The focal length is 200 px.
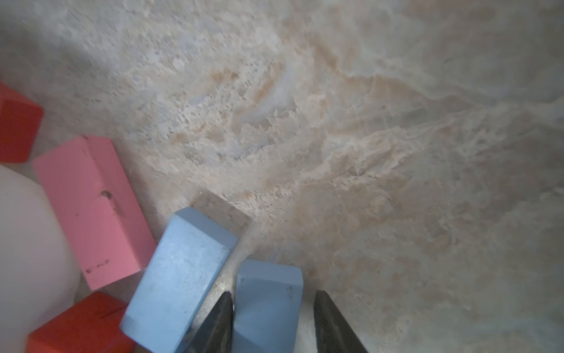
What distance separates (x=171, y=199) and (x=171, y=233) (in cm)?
2.3

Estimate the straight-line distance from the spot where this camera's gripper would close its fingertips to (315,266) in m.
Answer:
0.026

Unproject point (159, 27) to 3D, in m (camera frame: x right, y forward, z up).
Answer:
(-0.055, 0.096, 0.072)

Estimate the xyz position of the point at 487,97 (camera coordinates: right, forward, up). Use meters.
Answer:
(0.096, 0.089, 0.038)

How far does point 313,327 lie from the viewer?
0.344 feet

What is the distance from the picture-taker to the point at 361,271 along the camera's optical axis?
10.0 centimetres

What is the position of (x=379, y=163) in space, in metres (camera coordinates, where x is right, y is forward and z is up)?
(0.051, 0.095, 0.010)

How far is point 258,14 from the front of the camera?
3.63 inches

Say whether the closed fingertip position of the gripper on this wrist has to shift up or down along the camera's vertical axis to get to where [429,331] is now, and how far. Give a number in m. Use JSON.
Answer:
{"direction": "down", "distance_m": 0.018}

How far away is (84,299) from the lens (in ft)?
0.328

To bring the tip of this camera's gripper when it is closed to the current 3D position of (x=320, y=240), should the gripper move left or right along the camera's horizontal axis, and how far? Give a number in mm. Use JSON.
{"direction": "right", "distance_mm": 23}

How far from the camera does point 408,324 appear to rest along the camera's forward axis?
0.101m

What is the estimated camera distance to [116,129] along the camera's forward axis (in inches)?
4.02

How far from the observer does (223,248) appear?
86mm

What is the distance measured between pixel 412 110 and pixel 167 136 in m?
0.119

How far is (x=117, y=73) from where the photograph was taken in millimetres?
99

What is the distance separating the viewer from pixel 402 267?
9.8 cm

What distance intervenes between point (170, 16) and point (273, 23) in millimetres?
50

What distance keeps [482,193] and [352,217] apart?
0.197 feet

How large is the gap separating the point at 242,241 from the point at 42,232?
0.088 metres

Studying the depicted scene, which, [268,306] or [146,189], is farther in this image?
[146,189]

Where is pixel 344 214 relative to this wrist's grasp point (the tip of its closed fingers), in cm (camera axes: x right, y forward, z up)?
(3.5, 0.3, 3.8)

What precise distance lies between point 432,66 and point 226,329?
0.138m
